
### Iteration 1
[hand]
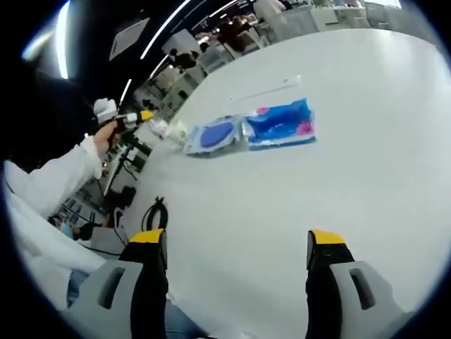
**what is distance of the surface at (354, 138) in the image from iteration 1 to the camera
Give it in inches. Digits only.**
6.6

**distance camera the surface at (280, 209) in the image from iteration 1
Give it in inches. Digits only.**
7.5


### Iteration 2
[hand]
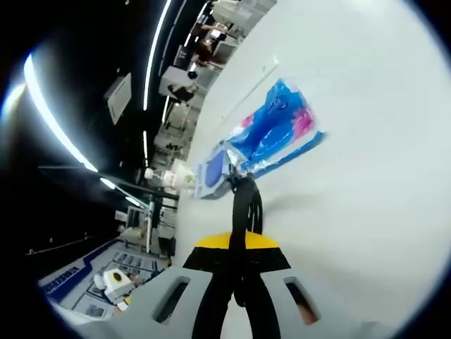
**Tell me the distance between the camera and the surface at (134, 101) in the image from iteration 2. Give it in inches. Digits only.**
148.4

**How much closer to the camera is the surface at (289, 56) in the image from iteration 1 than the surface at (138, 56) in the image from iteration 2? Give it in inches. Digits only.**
89.1

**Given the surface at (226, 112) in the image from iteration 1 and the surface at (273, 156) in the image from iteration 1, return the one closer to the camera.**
surface at (273, 156) in the image from iteration 1

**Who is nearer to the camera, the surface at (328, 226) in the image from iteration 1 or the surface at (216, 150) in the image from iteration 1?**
surface at (328, 226) in the image from iteration 1

